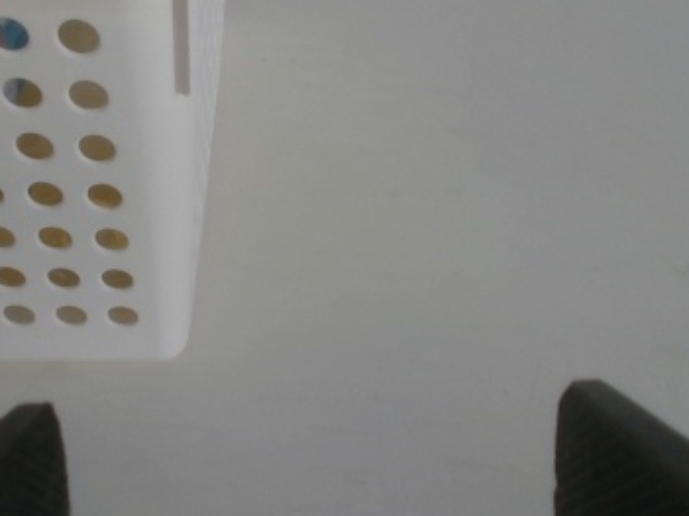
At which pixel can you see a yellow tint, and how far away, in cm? (55, 238), 24.6 centimeters
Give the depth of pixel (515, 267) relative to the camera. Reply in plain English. Close to 32.3 centimeters.
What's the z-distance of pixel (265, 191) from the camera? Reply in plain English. About 34.5 centimeters from the camera.
